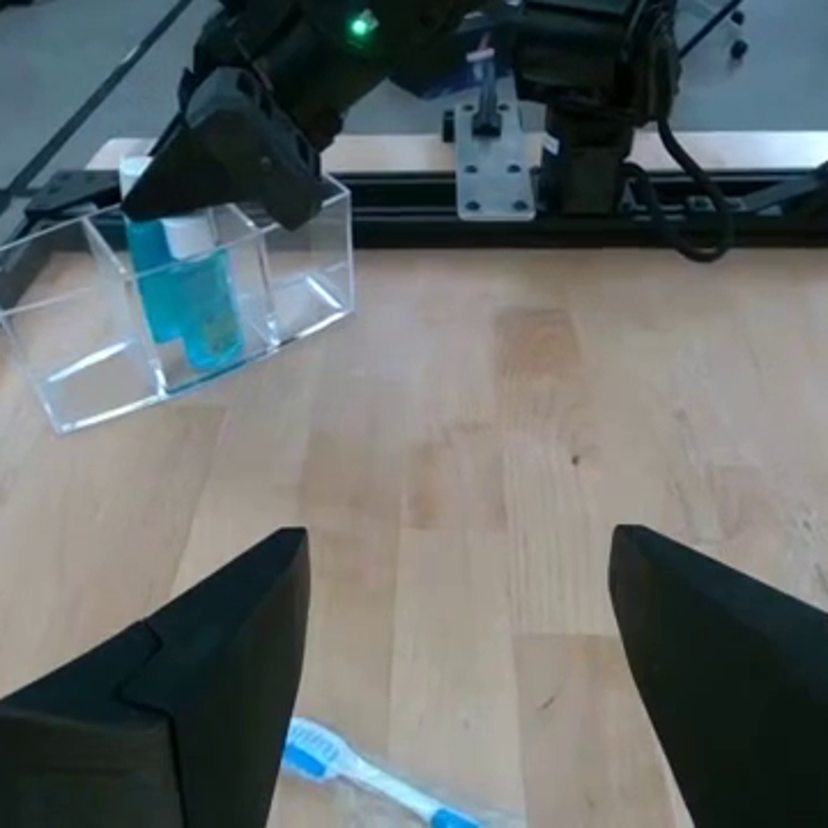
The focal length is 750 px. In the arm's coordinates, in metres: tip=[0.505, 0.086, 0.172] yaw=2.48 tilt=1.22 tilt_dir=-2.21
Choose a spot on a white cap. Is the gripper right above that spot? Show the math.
White cap: pixel (189, 235)
Spot straight below the gripper: below the picture
Gap right in the picture: about -0.112 m
Gap up in the picture: about 0.264 m
Picture right, in the arm's axes = (cos(yaw), sin(yaw)) = (cos(2.48), sin(2.48)) = (-0.789, 0.614)
Picture up, in the arm's axes = (-sin(yaw), cos(yaw)) = (-0.614, -0.789)
Move = gap right * picture right + gap up * picture up = -0.112 * (-0.789, 0.614) + 0.264 * (-0.614, -0.789) = (-0.074, -0.277) m
New position = tip + move = (0.505, 0.086) + (-0.074, -0.277) = (0.431, -0.191) m
Length of the move = sqrt((-0.074)^2 + (-0.277)^2) = 0.287 m
Lined up (within 0.02 m)? 0.287 >= 0.02, so no
